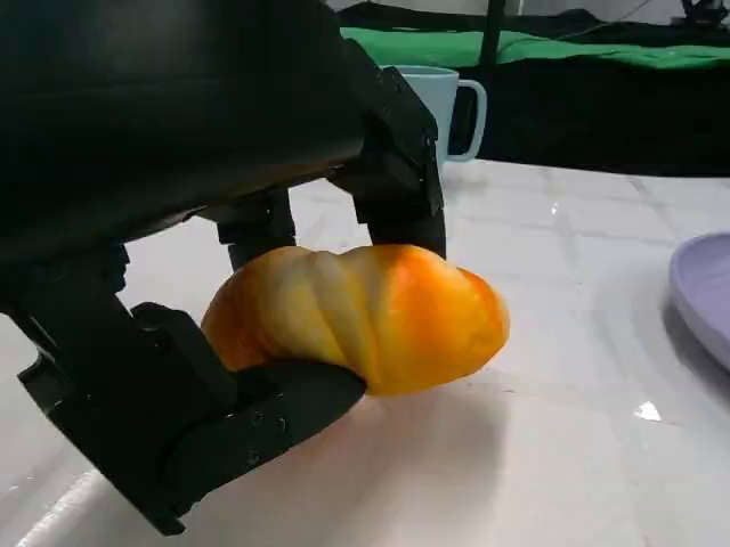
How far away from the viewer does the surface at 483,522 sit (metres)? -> About 0.145 meters.
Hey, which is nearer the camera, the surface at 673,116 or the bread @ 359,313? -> The bread @ 359,313.
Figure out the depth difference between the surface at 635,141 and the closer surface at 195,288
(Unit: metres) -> About 0.333 meters.
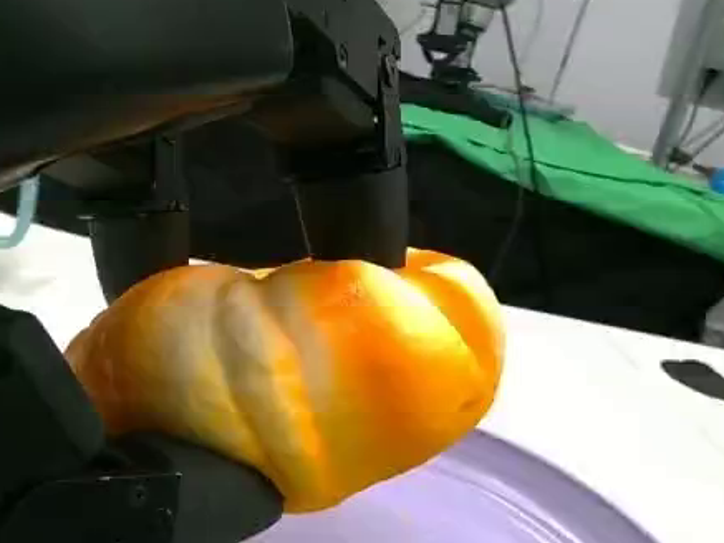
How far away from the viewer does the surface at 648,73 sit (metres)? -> About 2.002 meters.
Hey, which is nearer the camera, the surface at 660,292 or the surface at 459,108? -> The surface at 660,292.
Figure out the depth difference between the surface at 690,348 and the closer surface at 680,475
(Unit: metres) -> About 0.233 meters.
